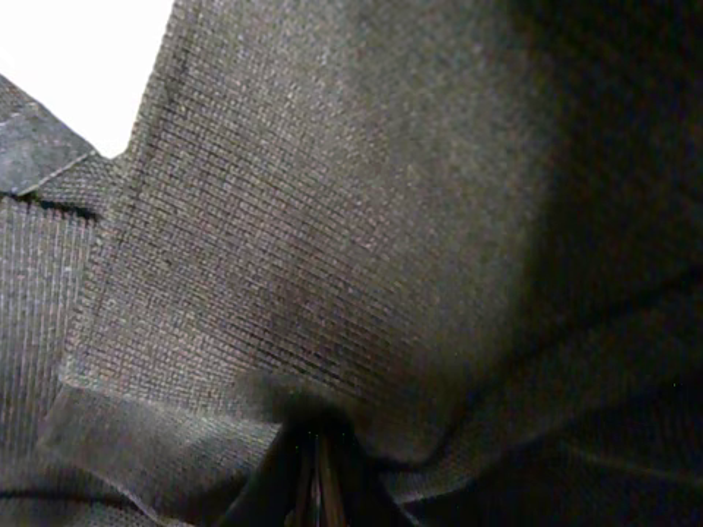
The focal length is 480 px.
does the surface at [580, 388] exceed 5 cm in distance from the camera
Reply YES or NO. YES.
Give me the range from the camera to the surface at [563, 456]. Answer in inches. Roughly 3.9 in from the viewpoint.
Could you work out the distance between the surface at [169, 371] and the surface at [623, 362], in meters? 0.088 m or so.
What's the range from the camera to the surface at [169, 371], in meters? About 0.095 m from the camera.
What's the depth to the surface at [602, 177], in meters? Looks like 0.082 m.
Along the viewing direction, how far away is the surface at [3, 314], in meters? It's about 0.095 m away.
